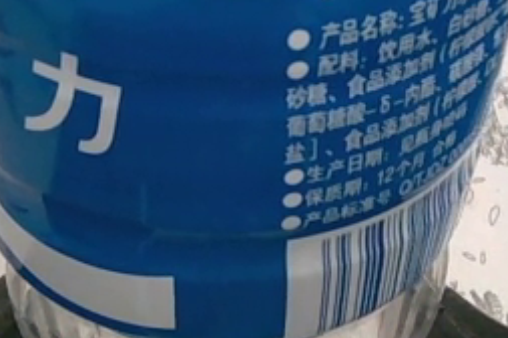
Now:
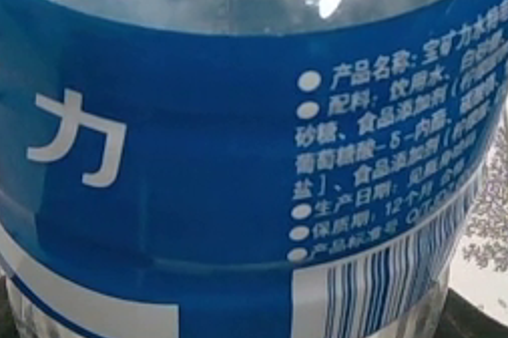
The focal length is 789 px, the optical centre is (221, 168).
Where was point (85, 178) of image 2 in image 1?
moved
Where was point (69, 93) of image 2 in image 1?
moved
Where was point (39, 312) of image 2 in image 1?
on the gripper
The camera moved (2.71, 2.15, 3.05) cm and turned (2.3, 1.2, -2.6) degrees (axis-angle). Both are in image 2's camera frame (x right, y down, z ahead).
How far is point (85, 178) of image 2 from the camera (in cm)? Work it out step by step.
Same point in image 1: it moved, so can't triangulate
Depth by eye ≈ 7.0 cm
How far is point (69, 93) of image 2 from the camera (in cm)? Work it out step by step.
Same point in image 1: it moved, so can't triangulate
Depth by eye ≈ 6.5 cm
